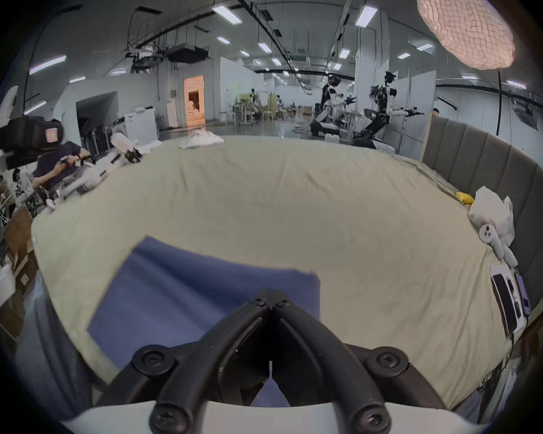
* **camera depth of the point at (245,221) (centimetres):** 28.4
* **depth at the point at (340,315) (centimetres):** 15.5
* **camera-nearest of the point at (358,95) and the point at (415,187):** point at (415,187)
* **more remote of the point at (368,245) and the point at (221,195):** point at (221,195)
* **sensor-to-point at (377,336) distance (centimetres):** 12.7
